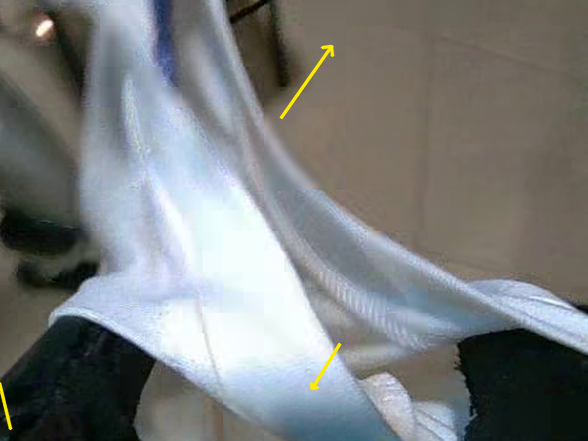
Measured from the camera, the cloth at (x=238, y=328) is 7.6 cm away.
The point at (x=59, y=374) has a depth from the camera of 6.0 cm.
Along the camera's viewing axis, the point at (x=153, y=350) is 7.2 cm out.
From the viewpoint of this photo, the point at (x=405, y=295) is 8.5 cm away.
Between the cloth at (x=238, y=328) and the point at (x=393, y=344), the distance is 2.8 cm.
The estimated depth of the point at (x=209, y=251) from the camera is 8.8 cm.
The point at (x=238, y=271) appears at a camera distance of 8.4 cm.
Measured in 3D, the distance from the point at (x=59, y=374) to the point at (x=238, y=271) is 3.3 cm.
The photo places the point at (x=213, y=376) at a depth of 7.2 cm.
